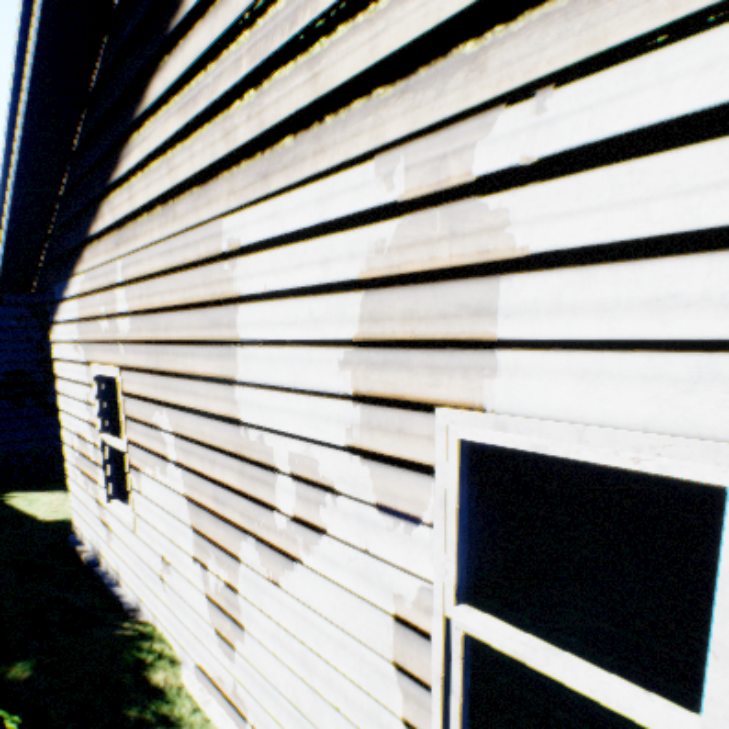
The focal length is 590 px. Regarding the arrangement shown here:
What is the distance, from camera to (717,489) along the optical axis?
1037 centimetres

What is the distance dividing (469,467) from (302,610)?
1.42 meters

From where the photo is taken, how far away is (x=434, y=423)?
2.20 meters

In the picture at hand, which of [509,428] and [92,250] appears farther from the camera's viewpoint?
[92,250]

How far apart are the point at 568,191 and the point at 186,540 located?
144 inches

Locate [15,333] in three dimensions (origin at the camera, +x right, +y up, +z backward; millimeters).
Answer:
(-7165, 622, -11530)

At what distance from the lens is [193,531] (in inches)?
164

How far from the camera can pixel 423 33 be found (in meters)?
2.19

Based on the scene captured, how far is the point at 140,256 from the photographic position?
180 inches

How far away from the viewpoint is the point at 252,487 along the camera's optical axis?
3.37m

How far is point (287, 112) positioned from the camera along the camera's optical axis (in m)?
2.86

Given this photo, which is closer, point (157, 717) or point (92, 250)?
point (157, 717)

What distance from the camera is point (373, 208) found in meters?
2.42

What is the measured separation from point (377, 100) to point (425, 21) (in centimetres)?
29

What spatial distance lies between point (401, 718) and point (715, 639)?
145cm

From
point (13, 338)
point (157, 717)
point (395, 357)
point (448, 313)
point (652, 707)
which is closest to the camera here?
point (652, 707)

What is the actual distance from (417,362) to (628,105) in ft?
3.22

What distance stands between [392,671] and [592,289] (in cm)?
177

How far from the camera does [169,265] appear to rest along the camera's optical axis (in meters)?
4.12

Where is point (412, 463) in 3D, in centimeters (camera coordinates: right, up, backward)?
(18, -40, -230)

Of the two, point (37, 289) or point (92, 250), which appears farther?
point (37, 289)

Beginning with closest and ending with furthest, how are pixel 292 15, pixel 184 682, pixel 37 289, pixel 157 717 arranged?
pixel 292 15 < pixel 157 717 < pixel 184 682 < pixel 37 289

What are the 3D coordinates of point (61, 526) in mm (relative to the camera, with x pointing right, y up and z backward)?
(-4986, -2653, -8885)
